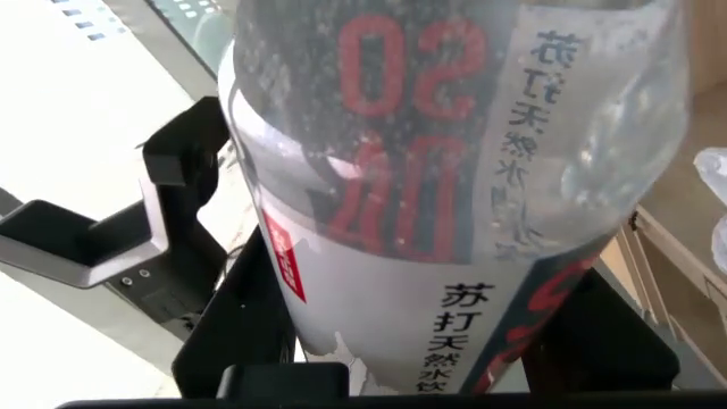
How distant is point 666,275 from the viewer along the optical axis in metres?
0.887

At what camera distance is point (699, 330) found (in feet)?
2.975

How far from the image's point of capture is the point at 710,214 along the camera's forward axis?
0.547m

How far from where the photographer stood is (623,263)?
925mm

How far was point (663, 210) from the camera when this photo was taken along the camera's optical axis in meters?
0.596

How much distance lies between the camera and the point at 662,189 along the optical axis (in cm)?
62.4

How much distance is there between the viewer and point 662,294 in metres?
0.923

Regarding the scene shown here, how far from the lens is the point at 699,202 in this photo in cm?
56.9

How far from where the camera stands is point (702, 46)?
0.660 metres

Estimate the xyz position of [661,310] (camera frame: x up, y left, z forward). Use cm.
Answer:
(-27.9, -78.1, 95.6)
